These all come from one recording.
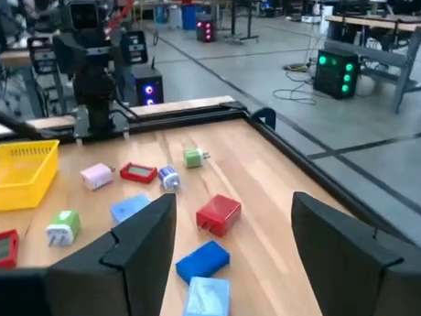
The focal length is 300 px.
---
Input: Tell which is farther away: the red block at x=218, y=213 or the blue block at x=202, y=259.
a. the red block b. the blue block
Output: a
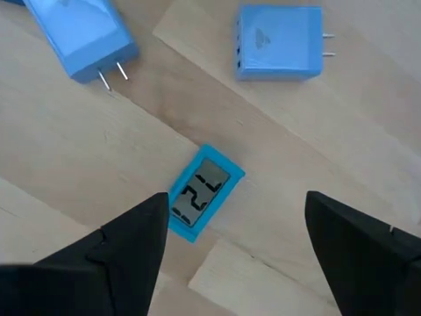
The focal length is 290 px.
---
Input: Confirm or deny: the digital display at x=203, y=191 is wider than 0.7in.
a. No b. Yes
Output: b
